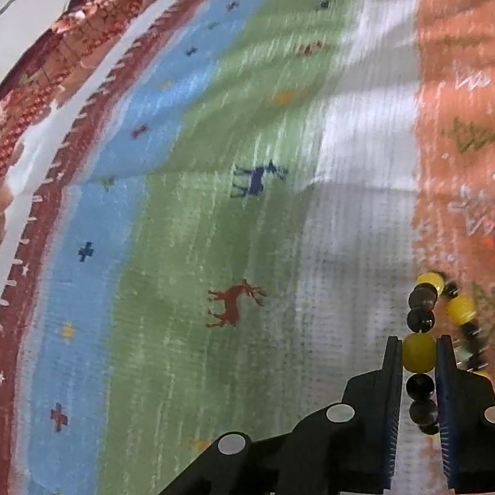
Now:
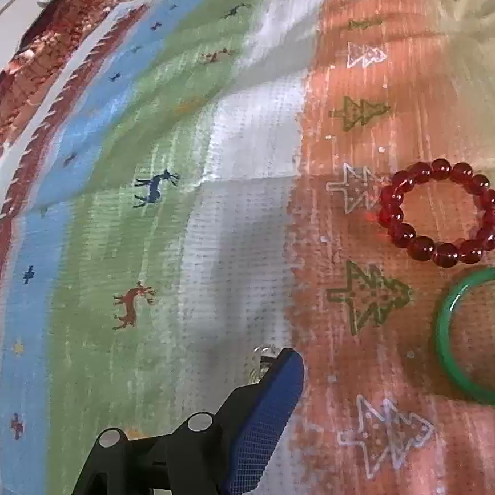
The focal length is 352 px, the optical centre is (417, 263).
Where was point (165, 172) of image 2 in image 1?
[270, 165]
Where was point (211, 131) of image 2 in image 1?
[323, 129]
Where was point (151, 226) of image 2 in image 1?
[257, 221]
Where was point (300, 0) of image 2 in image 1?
[393, 5]
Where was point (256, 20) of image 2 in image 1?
[351, 19]
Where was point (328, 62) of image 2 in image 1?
[437, 78]
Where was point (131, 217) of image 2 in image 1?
[228, 207]
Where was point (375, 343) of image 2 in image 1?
out of view
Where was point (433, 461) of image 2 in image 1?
out of view
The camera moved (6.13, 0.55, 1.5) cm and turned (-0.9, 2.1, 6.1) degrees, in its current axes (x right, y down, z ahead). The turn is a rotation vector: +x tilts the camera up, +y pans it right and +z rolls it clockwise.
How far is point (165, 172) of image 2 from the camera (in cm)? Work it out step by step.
In image 1: (270, 165)
Lens distortion: too large to triangulate
Estimated depth ≈ 18.7 cm
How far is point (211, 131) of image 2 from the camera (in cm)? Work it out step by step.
In image 1: (323, 129)
Lens distortion: too large to triangulate
Estimated depth ≈ 20.4 cm
